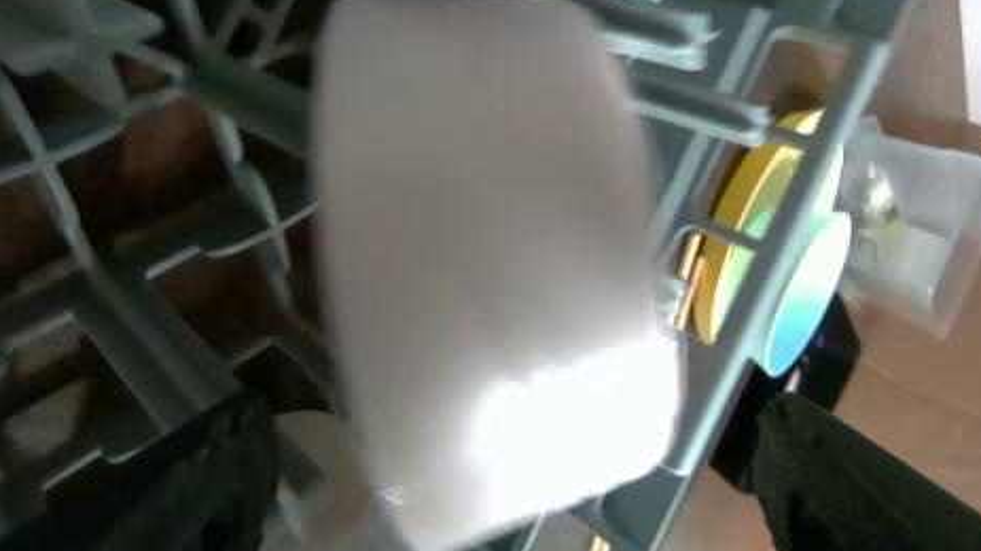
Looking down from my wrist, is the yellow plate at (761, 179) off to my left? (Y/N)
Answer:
N.
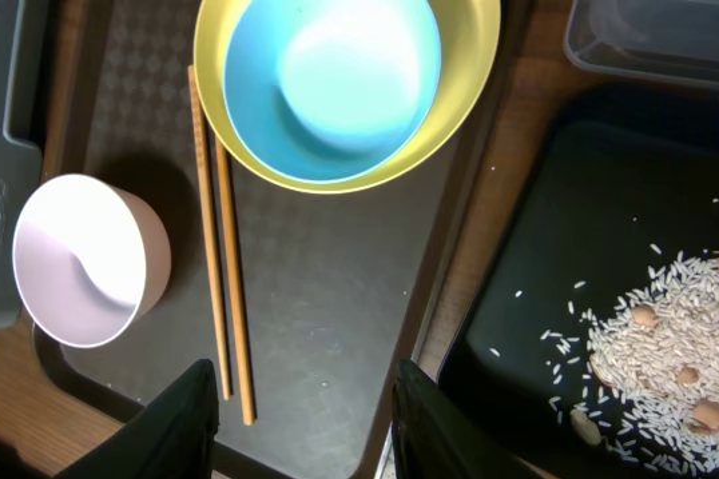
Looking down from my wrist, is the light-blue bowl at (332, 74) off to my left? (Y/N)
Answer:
N.
